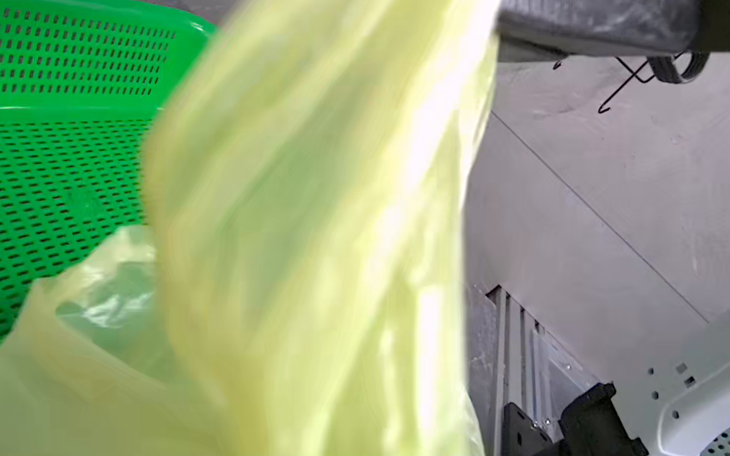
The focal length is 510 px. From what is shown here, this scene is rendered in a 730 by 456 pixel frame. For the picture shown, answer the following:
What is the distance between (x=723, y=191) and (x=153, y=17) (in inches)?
28.50

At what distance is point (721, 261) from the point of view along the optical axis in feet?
2.466

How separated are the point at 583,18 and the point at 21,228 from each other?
0.398 m

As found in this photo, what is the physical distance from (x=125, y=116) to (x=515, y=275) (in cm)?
59.8

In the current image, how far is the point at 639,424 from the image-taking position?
442mm

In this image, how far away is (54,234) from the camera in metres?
0.370

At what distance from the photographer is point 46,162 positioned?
1.320 feet

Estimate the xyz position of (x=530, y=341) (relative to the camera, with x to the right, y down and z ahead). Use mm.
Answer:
(245, 155, 804)

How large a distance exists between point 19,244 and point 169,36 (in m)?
0.240

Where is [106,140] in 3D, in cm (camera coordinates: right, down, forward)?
(-24.2, -7.7, 46.0)

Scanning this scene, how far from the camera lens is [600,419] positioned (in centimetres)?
47.1

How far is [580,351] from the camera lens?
85.7cm

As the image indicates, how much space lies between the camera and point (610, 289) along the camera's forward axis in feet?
2.608

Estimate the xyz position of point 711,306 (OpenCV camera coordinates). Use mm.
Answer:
(499, 103, 786)

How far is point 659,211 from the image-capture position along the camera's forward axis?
732 millimetres

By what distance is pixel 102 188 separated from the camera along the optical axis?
425 millimetres
